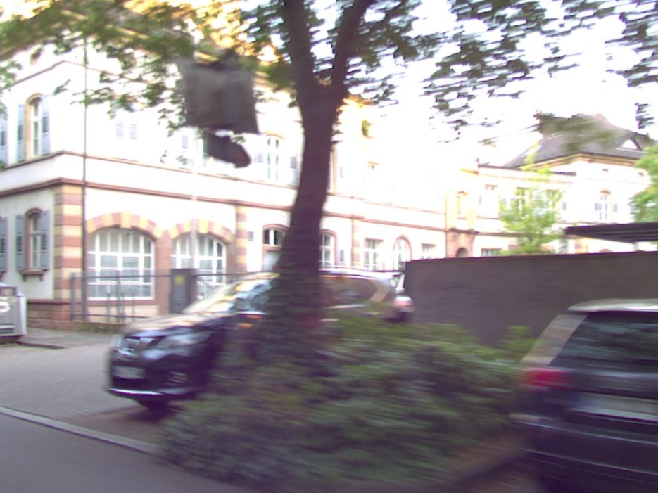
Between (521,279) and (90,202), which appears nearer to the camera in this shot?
(521,279)

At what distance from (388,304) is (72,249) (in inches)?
613

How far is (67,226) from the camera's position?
21.3 meters

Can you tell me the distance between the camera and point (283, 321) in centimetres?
635

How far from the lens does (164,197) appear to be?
78.7 feet

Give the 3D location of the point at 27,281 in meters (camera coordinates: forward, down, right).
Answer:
(22.71, 1.11, -9.74)

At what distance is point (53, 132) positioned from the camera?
71.5 feet

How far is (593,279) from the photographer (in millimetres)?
10562

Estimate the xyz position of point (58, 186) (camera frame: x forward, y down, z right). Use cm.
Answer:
(2134, -176, -820)

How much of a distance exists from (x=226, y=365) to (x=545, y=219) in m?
32.6

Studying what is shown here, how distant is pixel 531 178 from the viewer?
126 feet

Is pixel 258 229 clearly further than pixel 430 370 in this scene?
Yes

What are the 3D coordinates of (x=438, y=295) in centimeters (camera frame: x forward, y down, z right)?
(1237, 84, 194)

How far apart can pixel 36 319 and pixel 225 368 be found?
16.9 m

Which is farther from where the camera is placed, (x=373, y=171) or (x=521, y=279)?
(x=373, y=171)

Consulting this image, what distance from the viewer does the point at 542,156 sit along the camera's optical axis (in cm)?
4685

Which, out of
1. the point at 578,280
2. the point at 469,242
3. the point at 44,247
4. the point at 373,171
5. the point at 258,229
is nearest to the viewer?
the point at 578,280

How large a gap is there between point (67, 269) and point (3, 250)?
4.09m

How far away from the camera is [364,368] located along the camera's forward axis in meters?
6.50

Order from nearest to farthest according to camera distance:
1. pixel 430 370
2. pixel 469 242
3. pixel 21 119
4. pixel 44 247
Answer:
pixel 430 370 < pixel 44 247 < pixel 21 119 < pixel 469 242

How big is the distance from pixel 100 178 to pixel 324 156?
1720 centimetres

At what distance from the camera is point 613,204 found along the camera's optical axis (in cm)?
4425

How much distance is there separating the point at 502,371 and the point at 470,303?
213 inches
